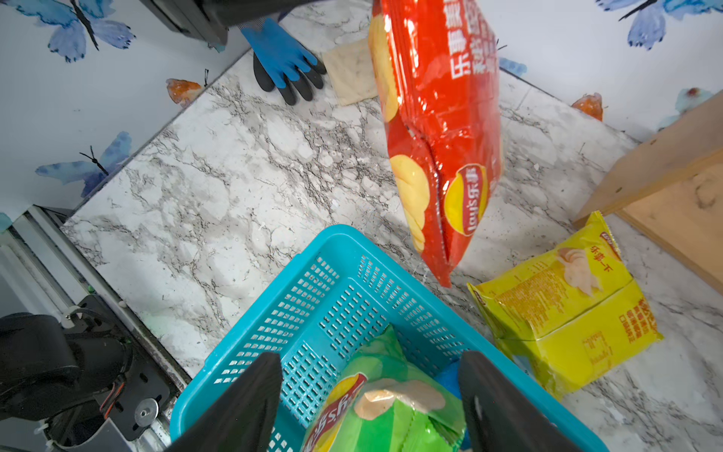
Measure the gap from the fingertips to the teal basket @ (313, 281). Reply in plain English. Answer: Measured at the fingertips, my distance to the teal basket @ (313, 281) is 23.2 centimetres.
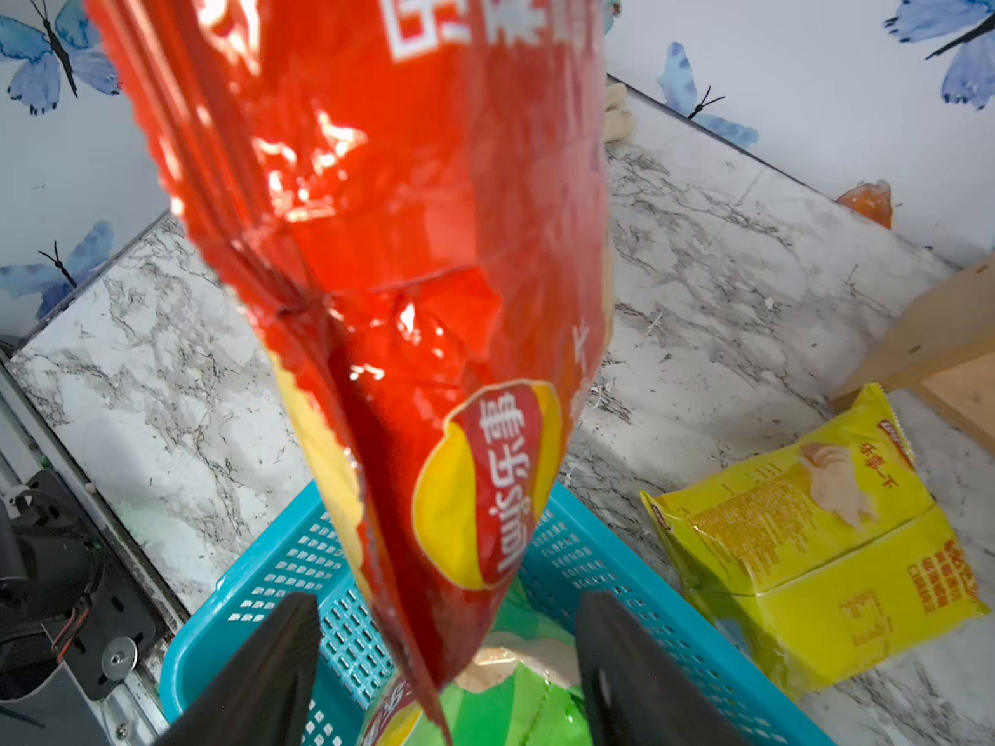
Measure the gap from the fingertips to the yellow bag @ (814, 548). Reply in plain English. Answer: Measured at the fingertips, my distance to the yellow bag @ (814, 548) is 32.9 centimetres.
